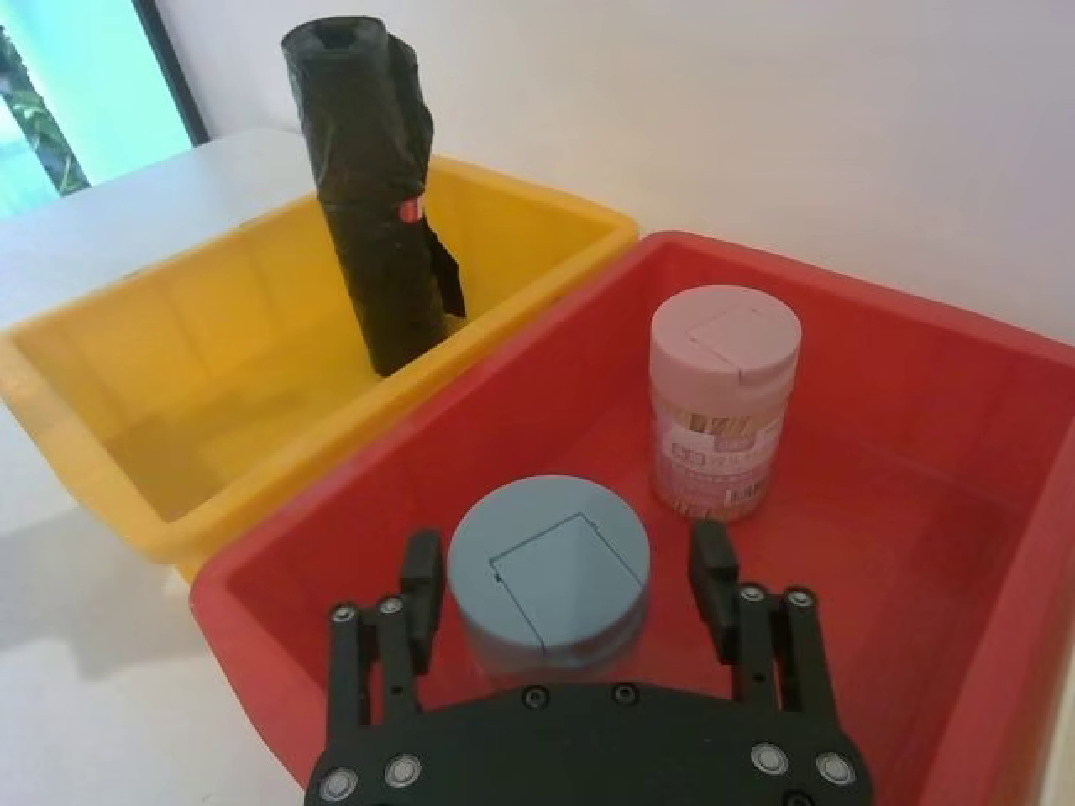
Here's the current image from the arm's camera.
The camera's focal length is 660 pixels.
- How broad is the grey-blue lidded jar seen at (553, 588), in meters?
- I'd put it at 0.048 m.
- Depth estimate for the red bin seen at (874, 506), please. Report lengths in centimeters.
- Around 25.7 cm.
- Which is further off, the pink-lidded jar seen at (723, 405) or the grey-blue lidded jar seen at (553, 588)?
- The pink-lidded jar, I'd say.
